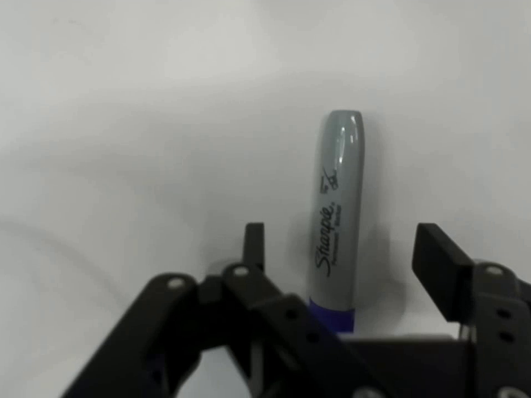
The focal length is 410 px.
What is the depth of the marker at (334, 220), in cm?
17.9
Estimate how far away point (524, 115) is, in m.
0.19
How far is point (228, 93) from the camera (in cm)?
17.5
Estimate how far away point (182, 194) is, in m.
0.18
